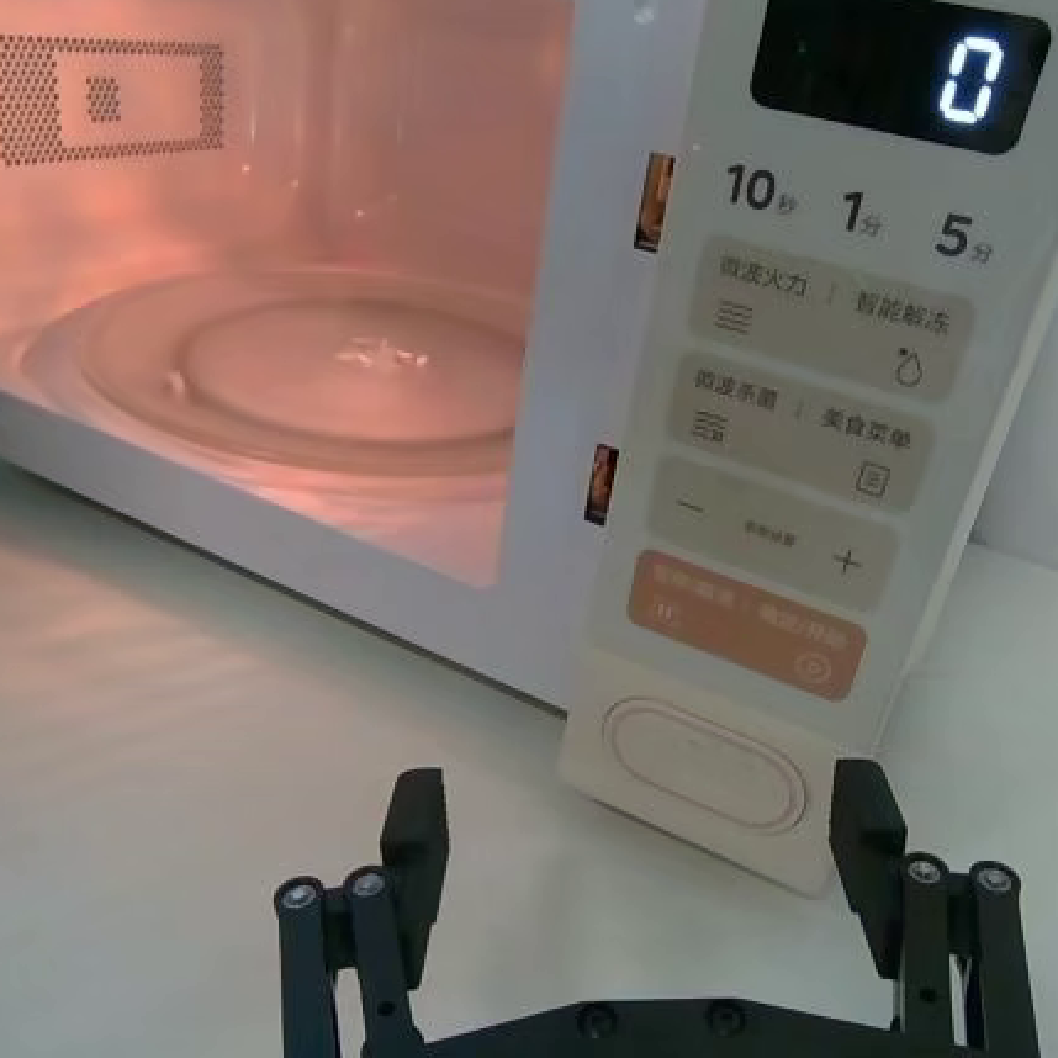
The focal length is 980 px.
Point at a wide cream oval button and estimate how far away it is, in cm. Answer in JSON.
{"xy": [669, 748], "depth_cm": 26.3}
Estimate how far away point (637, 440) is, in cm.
23.5
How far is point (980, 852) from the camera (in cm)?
31.0
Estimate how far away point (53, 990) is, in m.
0.220
